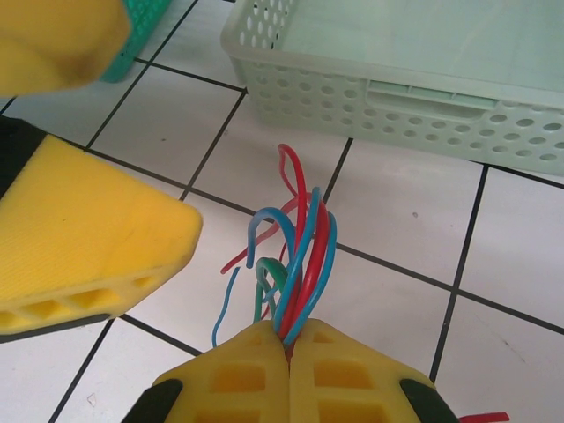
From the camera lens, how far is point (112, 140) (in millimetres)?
287

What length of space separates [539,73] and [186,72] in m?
0.294

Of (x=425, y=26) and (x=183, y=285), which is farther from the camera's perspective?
(x=425, y=26)

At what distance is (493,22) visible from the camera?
0.988 feet

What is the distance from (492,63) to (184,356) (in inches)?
12.76

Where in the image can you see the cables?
(300, 256)

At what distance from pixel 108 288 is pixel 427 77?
0.182m

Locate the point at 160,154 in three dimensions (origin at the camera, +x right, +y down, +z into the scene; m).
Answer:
(-0.097, -0.049, 0.278)

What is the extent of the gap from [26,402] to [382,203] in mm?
264

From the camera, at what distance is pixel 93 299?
0.271ft

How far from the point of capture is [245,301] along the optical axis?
0.748 feet

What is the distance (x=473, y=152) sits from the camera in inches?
9.46

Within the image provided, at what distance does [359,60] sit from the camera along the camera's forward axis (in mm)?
297

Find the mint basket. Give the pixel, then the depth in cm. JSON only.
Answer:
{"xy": [370, 98], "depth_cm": 21.8}

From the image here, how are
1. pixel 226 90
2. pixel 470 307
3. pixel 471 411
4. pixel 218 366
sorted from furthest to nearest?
1. pixel 226 90
2. pixel 470 307
3. pixel 471 411
4. pixel 218 366

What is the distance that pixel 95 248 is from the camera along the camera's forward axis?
0.253 ft

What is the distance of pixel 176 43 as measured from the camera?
325mm

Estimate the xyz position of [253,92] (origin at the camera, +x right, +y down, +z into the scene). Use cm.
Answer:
(-2.0, -8.6, 24.4)
